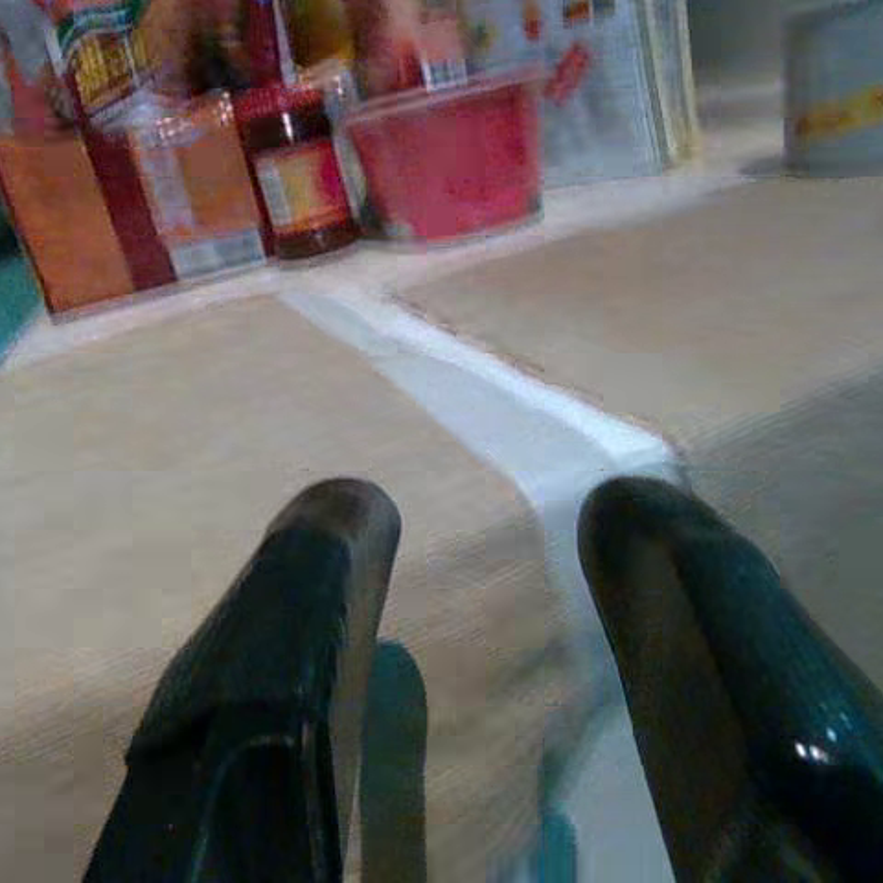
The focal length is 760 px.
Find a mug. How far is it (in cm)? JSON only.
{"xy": [874, 65], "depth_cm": 34.5}
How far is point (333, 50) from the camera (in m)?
0.530
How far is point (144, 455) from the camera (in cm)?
23.9
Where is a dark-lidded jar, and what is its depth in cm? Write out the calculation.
Position in the image: (286, 129)
Endpoints: (273, 85), (319, 254)
Apparent size = √((319 - 273)² + (254 - 85)²) = 175 px
Physical size ≈ 11.1 cm
Distance = focal length · physical size / apparent size = 760 · 11.1 / 175 = 48.2 cm
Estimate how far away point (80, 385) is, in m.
0.337
